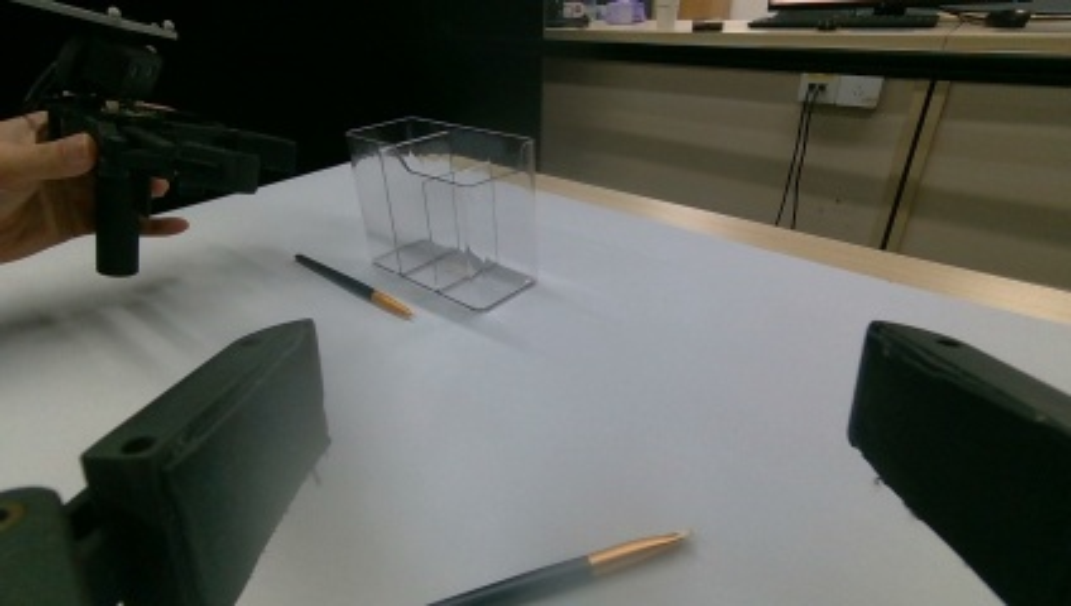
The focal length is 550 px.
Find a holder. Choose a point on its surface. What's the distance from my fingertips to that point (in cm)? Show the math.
Where the fingertips would meet: pixel (578, 333), depth ≈ 11.2 cm
Holder: pixel (450, 215), depth ≈ 33.5 cm
Forward = object depth − fingertip depth = 33.5 − 11.2 = 22.3 cm
Right of the fingertips ≈ -6.0 cm
Down from the fingertips ≈ -5.9 cm
Distance = √(forward² + right² + down²) = √(22.3² + (-6.0)² + (-5.9)²) = 23.8 cm
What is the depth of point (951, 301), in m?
0.348
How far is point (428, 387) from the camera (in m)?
0.293
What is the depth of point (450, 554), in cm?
20.5
